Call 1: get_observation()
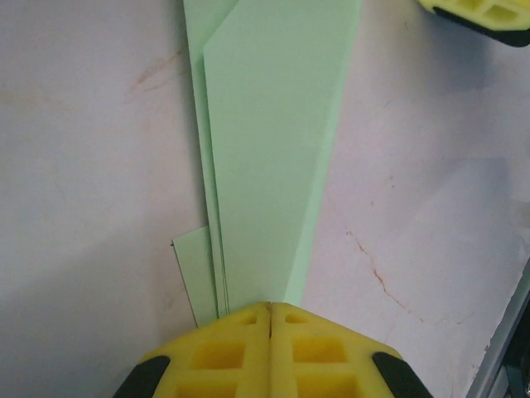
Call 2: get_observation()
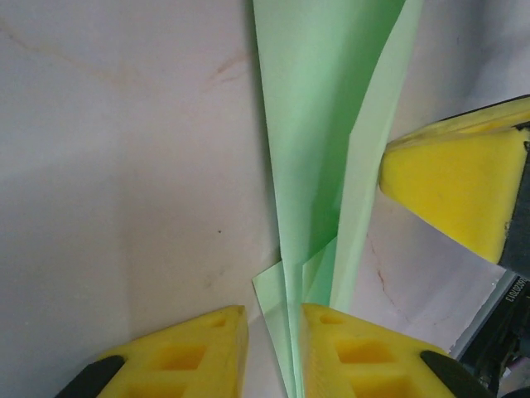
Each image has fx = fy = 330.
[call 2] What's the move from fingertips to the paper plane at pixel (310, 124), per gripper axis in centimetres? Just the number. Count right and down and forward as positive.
[+1.1, -5.1, +2.1]

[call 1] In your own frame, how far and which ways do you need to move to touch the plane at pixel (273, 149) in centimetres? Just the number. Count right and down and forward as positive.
[+0.1, -4.4, +2.0]

